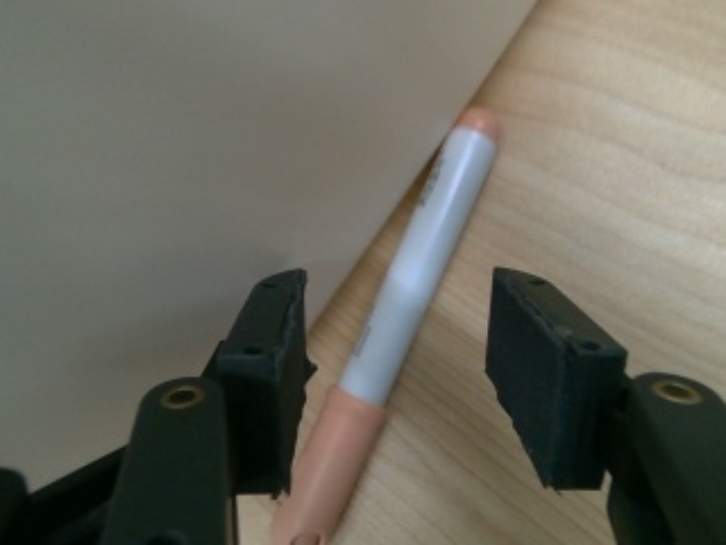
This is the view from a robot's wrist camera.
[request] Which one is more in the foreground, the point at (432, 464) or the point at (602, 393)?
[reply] The point at (602, 393).
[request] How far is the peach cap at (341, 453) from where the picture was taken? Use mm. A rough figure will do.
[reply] 129 millimetres.
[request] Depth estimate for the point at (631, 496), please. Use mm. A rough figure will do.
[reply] 67 millimetres.
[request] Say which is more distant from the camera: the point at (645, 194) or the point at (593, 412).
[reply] The point at (645, 194).
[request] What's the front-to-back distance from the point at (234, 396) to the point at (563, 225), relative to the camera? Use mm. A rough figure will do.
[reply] 68 millimetres.
